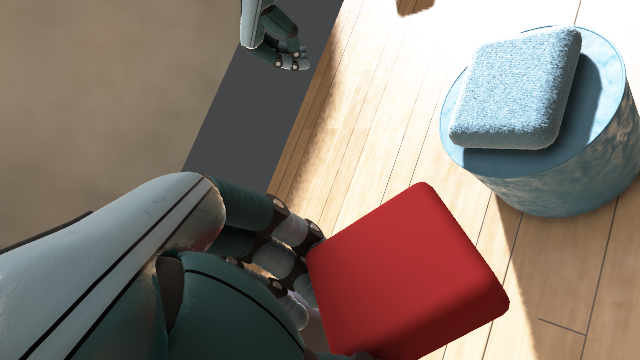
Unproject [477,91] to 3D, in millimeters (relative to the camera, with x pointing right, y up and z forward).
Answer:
(459, 258, 1090)

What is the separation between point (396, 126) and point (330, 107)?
636 millimetres

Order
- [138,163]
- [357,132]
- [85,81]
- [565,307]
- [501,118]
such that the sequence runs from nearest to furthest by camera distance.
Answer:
[501,118]
[565,307]
[357,132]
[85,81]
[138,163]

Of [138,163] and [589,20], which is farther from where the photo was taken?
[138,163]

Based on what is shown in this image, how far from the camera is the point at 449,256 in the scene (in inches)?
4.72

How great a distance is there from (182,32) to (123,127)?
1164 mm

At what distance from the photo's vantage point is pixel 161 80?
3.816 m

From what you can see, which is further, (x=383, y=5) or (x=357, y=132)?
(x=383, y=5)

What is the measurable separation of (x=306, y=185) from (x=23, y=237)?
2.685 m

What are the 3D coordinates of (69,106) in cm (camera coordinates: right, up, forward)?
(-224.7, 65.9, 335.3)

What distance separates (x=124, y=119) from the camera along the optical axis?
11.937ft

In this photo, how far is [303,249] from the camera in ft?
0.525

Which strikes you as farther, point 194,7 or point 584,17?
point 194,7

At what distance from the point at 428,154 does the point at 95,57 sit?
3.245m

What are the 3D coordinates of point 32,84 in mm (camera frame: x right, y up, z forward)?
(-2444, 812, 3177)

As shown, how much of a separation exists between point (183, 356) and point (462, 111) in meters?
1.145

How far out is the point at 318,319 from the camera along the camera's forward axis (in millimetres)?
1307

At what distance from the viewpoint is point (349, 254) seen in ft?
0.465

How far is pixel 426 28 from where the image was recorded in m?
2.092

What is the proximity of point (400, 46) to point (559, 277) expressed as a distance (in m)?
1.515

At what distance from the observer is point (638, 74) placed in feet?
4.090

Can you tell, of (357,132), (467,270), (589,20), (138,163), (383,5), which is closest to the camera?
(467,270)

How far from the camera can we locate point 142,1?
364.1cm
